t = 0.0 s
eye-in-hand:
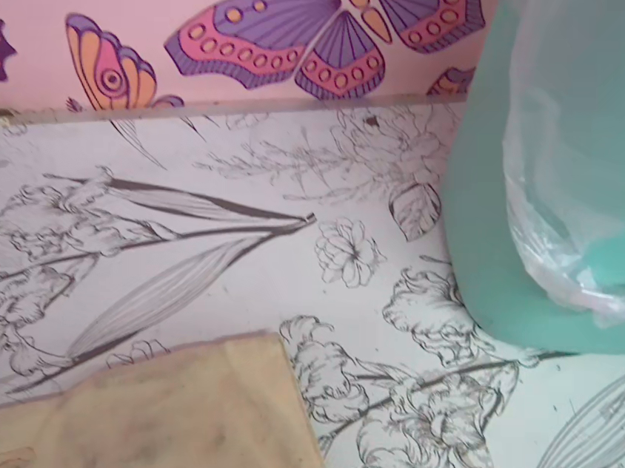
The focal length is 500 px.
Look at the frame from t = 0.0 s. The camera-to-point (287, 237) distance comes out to 0.401 m.
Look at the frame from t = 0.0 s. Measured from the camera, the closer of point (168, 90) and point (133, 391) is point (133, 391).
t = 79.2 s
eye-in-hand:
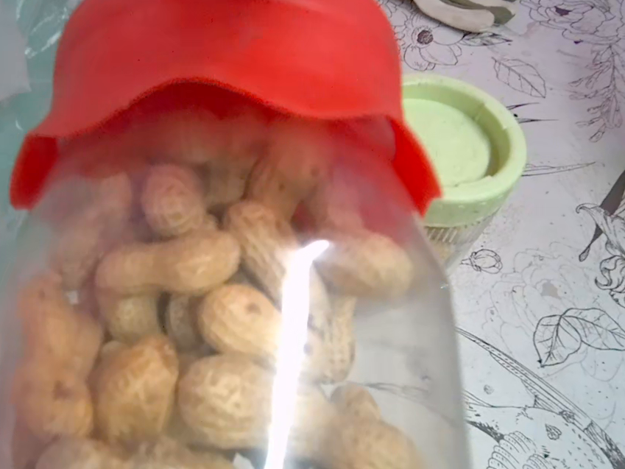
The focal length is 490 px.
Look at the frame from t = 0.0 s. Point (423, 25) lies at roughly 0.510 m from the camera.
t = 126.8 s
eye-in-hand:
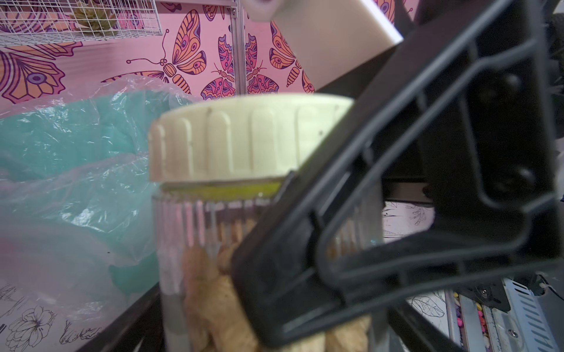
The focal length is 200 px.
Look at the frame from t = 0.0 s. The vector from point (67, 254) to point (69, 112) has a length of 0.175 m.
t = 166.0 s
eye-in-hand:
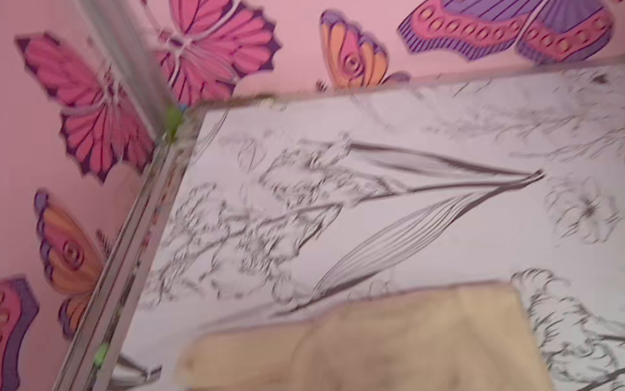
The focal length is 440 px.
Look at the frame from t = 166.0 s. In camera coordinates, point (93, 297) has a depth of 0.424 m.
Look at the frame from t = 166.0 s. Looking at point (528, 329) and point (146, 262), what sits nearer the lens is point (528, 329).
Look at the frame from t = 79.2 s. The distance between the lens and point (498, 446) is 0.315 m.
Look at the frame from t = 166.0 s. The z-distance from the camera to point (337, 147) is 0.439 m.
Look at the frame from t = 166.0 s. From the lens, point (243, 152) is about 0.468 m away.
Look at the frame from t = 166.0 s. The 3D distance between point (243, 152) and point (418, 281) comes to 0.233 m.
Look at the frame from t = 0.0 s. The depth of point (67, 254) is 0.373 m.
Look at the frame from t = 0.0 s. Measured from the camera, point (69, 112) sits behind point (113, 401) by 0.196 m.
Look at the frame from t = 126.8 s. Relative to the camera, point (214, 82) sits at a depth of 0.741 m.
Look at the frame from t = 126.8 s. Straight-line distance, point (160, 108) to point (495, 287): 0.617 m.
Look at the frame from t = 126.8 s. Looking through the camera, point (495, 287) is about 0.334 m away.
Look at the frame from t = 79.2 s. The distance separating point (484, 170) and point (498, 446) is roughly 0.160 m.
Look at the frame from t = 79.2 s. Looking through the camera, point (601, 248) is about 0.415 m away.
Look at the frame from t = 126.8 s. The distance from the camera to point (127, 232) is 0.137 m.
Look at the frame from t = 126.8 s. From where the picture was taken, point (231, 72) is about 0.796 m away.
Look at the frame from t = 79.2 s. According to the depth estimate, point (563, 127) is 0.485 m from the camera.
